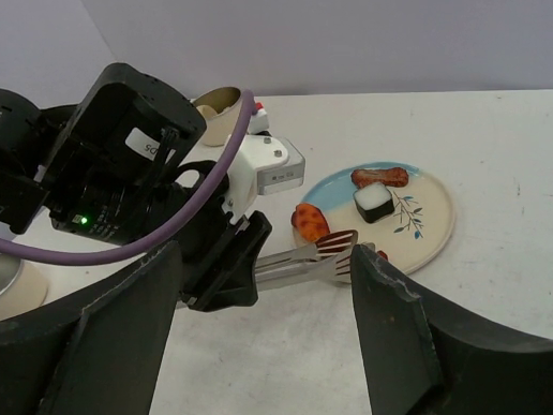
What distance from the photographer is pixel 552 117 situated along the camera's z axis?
0.587m

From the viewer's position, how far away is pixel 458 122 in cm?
64.3

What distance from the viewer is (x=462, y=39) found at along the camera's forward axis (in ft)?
2.134

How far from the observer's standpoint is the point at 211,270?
1.113 ft

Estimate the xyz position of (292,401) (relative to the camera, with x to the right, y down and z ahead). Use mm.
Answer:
(15, 192, 412)

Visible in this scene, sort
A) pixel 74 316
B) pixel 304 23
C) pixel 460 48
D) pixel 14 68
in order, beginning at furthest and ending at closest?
pixel 14 68
pixel 304 23
pixel 460 48
pixel 74 316

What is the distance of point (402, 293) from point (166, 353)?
1.513 ft

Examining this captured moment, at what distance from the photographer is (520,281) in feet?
1.399

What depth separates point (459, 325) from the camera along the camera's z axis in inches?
3.07

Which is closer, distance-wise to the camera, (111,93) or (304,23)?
(111,93)

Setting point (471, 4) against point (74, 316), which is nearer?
point (74, 316)

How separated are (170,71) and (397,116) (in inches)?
21.85

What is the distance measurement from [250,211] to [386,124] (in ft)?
0.886

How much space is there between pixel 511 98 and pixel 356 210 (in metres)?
0.327

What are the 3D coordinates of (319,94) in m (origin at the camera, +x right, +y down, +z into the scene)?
(0.087, -0.225, 0.840)

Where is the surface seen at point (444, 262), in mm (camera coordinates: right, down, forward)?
(190, 62, 471)

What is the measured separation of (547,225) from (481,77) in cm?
32.1

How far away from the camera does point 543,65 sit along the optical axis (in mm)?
625

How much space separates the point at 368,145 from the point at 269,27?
0.311m

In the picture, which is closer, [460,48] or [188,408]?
[188,408]

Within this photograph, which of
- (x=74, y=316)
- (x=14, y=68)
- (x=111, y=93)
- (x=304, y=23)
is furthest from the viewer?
(x=14, y=68)

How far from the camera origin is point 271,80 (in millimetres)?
879

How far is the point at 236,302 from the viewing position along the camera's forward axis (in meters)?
0.393
